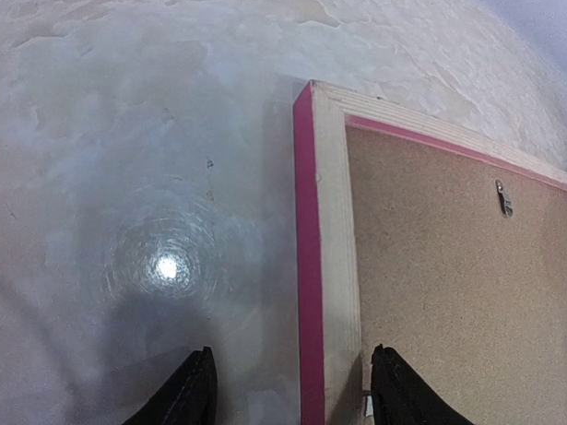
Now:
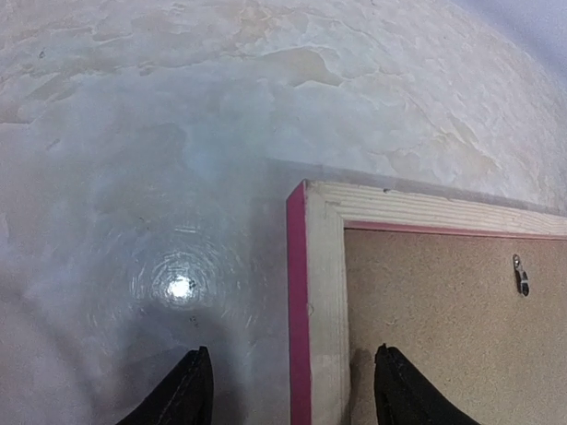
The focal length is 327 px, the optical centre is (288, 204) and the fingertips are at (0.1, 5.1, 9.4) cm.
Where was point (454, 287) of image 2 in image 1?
[443, 191]
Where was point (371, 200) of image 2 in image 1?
[367, 103]
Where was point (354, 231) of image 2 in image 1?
[353, 129]
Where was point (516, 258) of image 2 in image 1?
[499, 184]
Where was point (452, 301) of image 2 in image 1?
[441, 202]
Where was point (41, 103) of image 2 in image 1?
[75, 22]
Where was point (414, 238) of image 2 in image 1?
[405, 143]
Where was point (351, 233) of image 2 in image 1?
[351, 130]
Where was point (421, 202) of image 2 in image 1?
[410, 113]
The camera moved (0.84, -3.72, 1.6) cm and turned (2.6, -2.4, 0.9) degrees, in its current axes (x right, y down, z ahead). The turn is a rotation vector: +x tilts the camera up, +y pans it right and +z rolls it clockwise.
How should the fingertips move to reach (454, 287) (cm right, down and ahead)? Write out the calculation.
In image 1: (443, 191)
Lens distortion: too large to triangulate
Depth ~ 12.8 cm
Right of the camera ~ 7.3 cm
Down from the camera ~ 3.7 cm
Offset = (right, down, depth) - fingertips = (7.3, 3.7, 12.8) - (0.1, 5.1, 9.4) = (7.2, -1.4, 3.4) cm
Would closing now pinch that exact spot? no
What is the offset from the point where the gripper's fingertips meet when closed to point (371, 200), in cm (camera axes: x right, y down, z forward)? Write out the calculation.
In image 1: (367, 103)
Lens distortion: too large to triangulate
Depth ~ 11.9 cm
Right of the camera = (x - centre x) * depth / focal length = (371 - 288) * 11.9 / 327 = 3.0 cm
Down from the camera = (y - centre y) * depth / focal length = (200 - 204) * 11.9 / 327 = -0.1 cm
Offset = (right, down, depth) - fingertips = (3.0, -0.1, 11.9) - (0.1, 5.1, 9.4) = (2.9, -5.2, 2.5) cm
Would closing now pinch that exact spot? no
